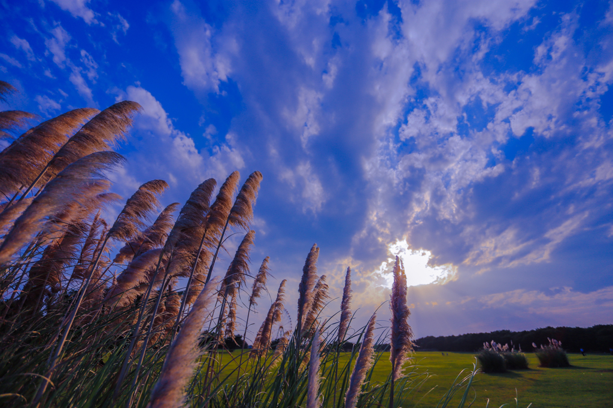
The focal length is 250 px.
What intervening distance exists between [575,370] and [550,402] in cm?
798

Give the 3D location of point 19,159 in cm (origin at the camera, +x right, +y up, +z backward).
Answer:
(-395, 61, -349)

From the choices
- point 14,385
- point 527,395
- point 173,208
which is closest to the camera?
point 14,385

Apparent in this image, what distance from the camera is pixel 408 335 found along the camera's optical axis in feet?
7.62

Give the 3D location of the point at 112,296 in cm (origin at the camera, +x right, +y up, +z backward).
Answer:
(-241, -115, -316)

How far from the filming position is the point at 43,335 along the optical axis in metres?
3.31

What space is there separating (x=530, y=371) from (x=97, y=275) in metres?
17.7

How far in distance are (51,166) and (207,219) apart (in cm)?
257

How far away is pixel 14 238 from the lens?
6.91 ft

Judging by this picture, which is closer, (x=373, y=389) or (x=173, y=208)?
(x=373, y=389)

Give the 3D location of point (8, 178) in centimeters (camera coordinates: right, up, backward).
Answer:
(-403, 34, -342)

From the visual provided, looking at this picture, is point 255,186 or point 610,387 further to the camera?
point 610,387

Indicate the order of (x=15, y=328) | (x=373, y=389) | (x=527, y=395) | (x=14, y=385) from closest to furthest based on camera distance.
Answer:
(x=14, y=385), (x=15, y=328), (x=373, y=389), (x=527, y=395)

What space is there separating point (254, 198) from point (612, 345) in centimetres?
3570

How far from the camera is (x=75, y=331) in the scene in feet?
9.81

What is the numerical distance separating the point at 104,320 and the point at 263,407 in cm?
240

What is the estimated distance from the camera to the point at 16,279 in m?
3.67

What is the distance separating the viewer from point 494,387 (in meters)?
8.90

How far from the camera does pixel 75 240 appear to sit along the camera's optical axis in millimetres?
4266

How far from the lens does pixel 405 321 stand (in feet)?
7.57

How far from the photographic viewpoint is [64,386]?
2.20 meters

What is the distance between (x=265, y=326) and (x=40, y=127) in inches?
220

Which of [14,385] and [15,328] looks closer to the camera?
[14,385]
